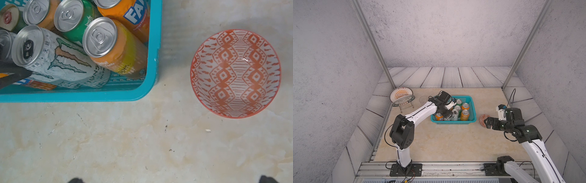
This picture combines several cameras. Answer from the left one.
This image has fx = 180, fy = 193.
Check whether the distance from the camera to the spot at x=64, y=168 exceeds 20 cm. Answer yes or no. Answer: Yes.
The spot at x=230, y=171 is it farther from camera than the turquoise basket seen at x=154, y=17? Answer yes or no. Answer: Yes.
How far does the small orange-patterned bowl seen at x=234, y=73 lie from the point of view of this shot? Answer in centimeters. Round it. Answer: 26 cm.
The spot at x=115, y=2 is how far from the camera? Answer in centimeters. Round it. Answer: 25 cm.
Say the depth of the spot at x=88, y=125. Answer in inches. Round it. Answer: 15 in.
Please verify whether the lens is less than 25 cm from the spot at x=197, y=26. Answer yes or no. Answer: No.
